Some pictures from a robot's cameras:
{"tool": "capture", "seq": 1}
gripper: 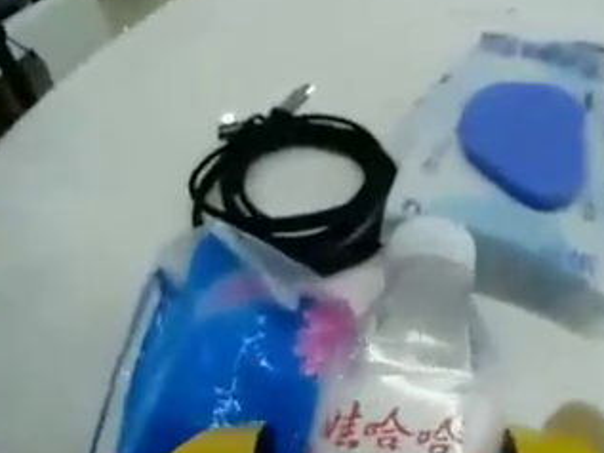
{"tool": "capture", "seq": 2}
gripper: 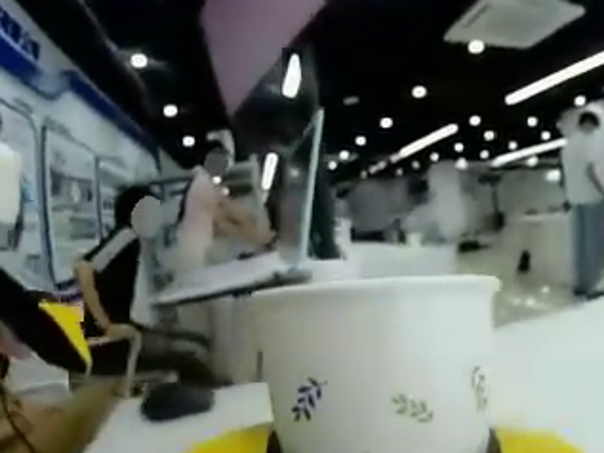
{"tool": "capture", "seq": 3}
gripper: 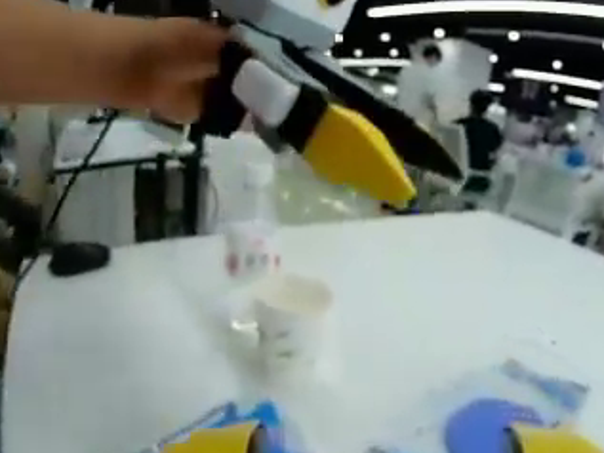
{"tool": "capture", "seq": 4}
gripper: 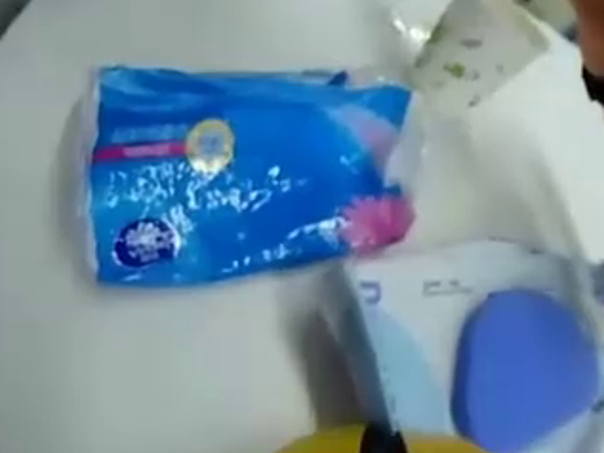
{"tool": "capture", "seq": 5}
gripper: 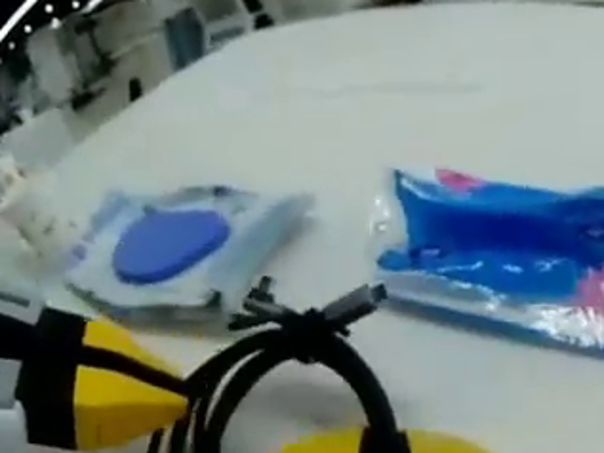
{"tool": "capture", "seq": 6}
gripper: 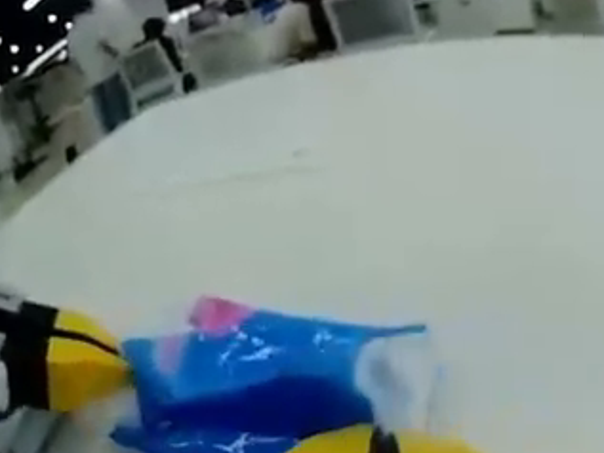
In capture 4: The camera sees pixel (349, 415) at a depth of 13.0 cm.
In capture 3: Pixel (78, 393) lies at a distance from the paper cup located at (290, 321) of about 20.8 cm.
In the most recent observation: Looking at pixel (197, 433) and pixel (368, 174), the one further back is pixel (368, 174).
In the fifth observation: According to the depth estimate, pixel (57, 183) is 58.2 cm from the camera.
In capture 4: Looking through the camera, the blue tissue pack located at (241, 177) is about 14.1 cm away.
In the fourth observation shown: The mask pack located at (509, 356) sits 14.8 cm from the camera.
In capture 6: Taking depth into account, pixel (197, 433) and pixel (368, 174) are 24.1 cm apart.
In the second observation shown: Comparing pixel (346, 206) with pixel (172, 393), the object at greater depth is pixel (346, 206).
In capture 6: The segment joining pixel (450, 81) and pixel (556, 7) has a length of 277.0 cm.
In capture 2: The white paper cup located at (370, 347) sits 7.6 cm from the camera.
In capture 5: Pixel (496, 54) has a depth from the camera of 44.7 cm.
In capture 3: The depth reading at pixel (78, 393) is 30.0 cm.
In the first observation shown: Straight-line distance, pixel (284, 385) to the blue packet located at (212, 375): 2.6 cm.
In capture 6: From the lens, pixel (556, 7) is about 223.0 cm away.
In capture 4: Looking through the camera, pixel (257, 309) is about 14.0 cm away.
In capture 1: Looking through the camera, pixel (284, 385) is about 13.6 cm away.
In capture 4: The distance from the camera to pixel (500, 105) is 29.4 cm.
